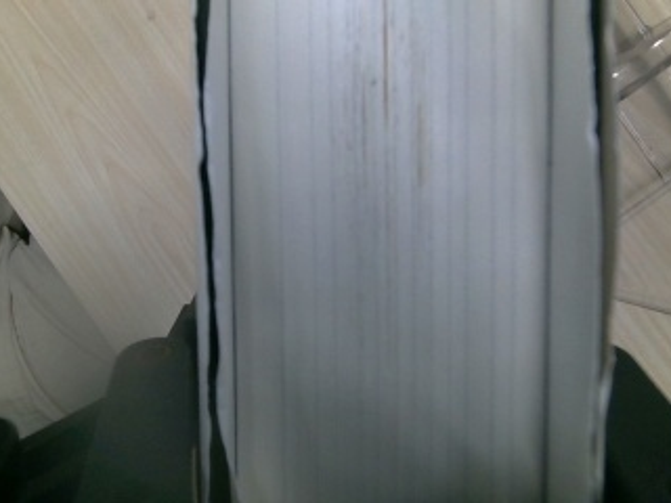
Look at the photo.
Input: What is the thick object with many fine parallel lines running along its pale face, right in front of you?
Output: A thick book
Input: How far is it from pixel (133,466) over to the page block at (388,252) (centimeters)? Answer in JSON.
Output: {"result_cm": 4.1}
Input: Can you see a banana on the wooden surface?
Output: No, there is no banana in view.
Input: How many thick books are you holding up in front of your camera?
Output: There is one thick book.
